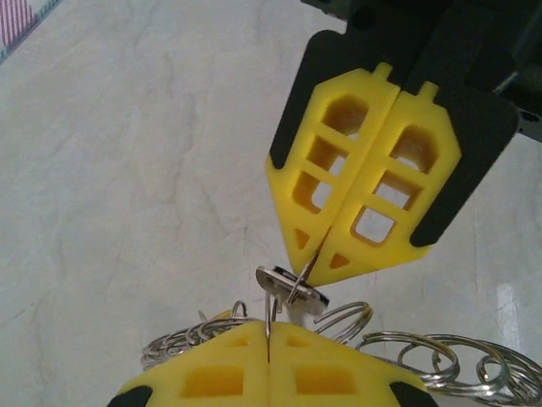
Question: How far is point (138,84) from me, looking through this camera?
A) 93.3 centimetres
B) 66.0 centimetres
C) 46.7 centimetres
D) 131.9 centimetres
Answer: C

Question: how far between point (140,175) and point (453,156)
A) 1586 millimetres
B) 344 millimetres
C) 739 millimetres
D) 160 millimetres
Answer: B

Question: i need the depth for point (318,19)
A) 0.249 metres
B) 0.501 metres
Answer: B

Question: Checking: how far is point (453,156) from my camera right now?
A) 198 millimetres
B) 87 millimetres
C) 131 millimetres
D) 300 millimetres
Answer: B

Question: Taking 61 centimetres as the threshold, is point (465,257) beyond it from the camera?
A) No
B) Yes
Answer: A

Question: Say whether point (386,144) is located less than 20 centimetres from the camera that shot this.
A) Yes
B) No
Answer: A

